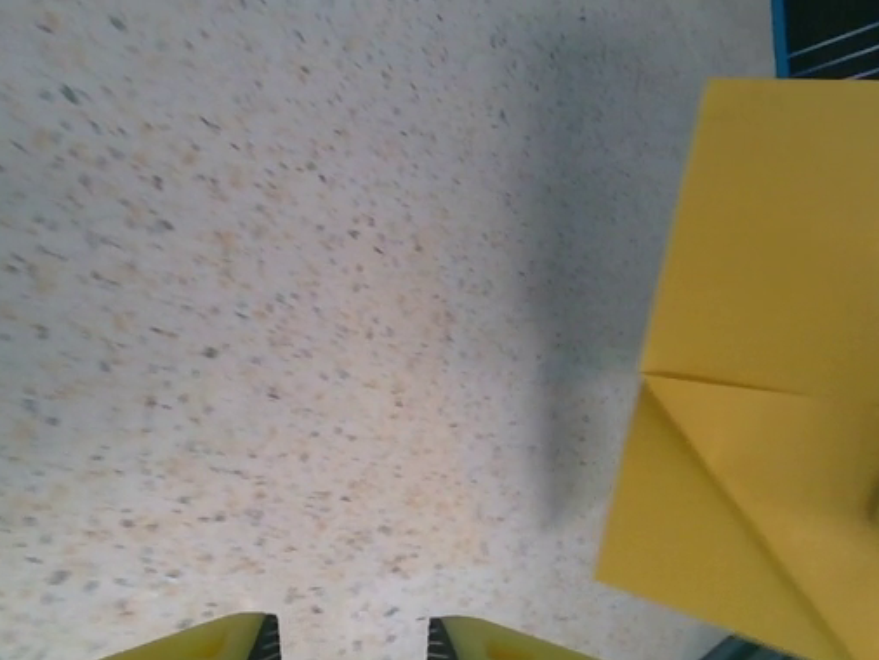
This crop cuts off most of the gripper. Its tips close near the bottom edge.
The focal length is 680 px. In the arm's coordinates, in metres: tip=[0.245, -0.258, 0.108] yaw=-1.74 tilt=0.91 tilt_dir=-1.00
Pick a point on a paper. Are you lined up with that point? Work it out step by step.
Paper: at (780, 417)
Going straight down, the gripper lands at: (81, 563)
Error right in the image ≈ 0.191 m
Error up in the image ≈ 0.041 m
Image right, in the arm's axes = (cos(yaw), sin(yaw)) = (cos(-1.74), sin(-1.74)) = (-0.168, -0.986)
Image up, in the arm's axes = (-sin(yaw), cos(yaw)) = (0.986, -0.168)
Move = error right × image right + error up × image up = 0.191 × (-0.168, -0.986) + 0.041 × (0.986, -0.168) = (0.008, -0.195) m
Target = tip + move = (0.245, -0.258) + (0.008, -0.195) = (0.253, -0.453) m
Distance to move = √(0.008² + (-0.195)²) = 0.195 m
Lined up (within 0.02 m)? 0.195 ≥ 0.02, so no
